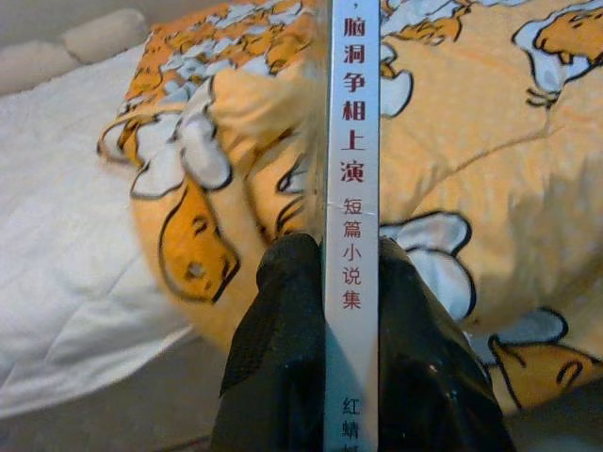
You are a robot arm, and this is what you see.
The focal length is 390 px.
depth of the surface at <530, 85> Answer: roughly 484 millimeters
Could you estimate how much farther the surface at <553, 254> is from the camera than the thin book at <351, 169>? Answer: roughly 328 millimeters
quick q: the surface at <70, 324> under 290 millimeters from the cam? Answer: no
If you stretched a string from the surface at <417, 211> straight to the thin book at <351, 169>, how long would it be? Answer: roughly 363 millimeters
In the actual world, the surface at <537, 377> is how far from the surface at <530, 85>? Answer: roughly 371 millimeters
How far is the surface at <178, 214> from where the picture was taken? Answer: roughly 441 millimeters
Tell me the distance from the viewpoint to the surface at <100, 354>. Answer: roughly 463 millimeters
